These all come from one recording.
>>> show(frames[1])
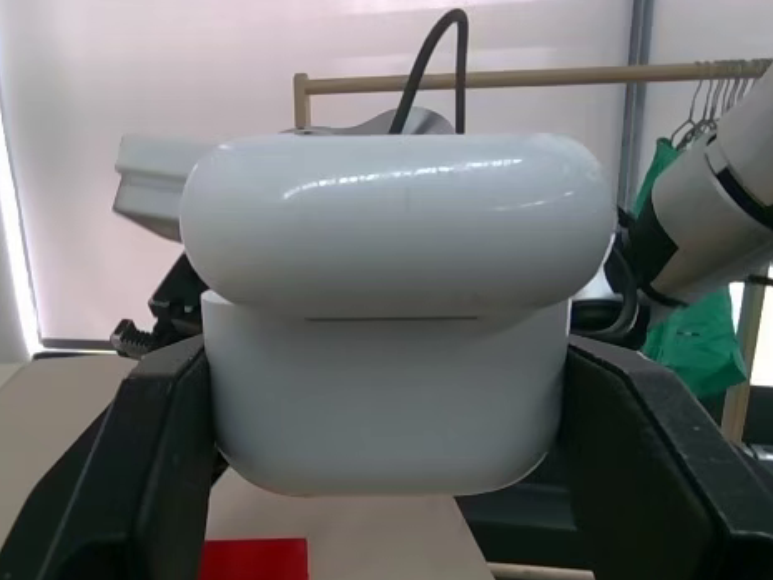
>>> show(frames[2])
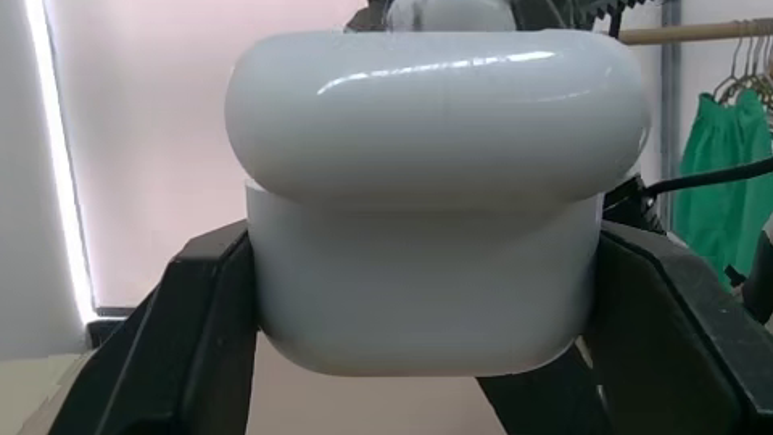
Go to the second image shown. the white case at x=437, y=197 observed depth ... 0.077 m
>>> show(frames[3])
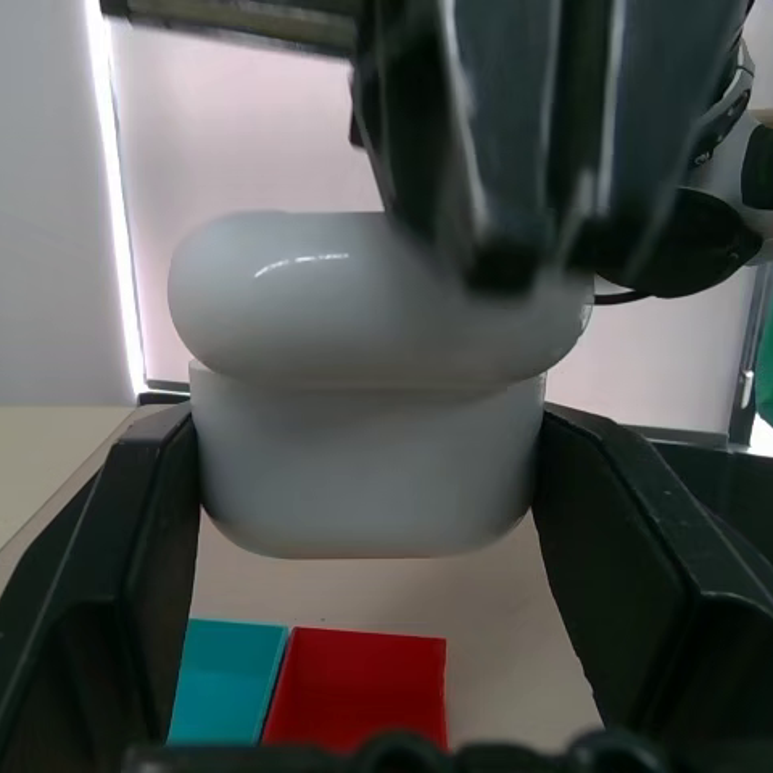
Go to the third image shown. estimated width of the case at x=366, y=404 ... 0.048 m
